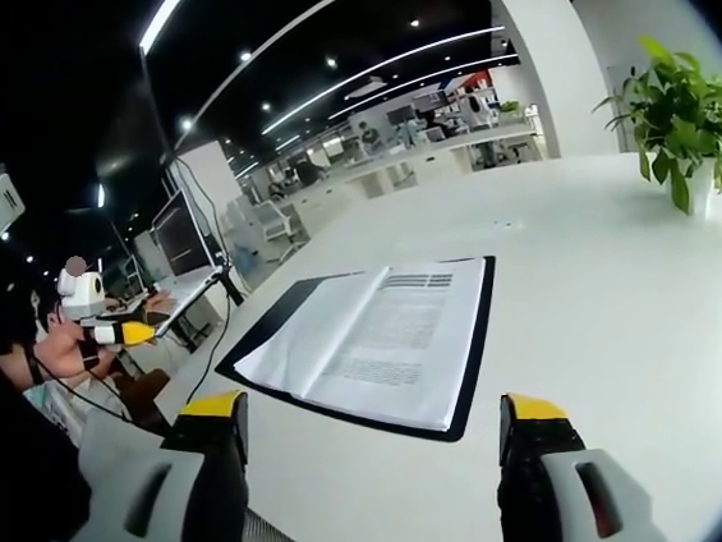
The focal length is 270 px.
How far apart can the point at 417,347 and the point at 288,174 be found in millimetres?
5134

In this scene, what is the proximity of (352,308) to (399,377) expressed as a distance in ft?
0.616

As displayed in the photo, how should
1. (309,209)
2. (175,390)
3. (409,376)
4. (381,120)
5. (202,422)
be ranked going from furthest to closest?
(381,120)
(309,209)
(175,390)
(409,376)
(202,422)

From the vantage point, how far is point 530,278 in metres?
0.335

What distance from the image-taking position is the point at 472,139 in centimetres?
224.6

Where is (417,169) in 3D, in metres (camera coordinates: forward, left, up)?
(2.379, -0.522, 0.959)

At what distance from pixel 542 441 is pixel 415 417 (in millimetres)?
164

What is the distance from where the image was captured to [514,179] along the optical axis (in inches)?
28.99

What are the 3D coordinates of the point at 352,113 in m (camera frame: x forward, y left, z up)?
(4.953, 0.203, 3.295)

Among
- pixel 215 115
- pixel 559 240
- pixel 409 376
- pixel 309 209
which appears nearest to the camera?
pixel 409 376

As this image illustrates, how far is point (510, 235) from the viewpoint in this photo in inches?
18.08

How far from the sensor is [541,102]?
6.086 feet

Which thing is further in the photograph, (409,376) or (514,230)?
(514,230)

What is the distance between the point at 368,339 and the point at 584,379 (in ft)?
0.900

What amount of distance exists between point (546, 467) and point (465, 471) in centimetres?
14.3

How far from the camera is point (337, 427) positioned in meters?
0.261

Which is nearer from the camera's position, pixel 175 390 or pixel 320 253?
pixel 175 390

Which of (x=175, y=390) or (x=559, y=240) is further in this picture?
(x=175, y=390)

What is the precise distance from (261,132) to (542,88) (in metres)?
4.776

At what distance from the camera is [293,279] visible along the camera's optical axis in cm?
73.2

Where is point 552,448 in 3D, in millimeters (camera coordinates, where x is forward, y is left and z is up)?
(70, -76, -70)

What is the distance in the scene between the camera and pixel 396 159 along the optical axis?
2665 mm

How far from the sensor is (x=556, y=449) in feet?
0.223
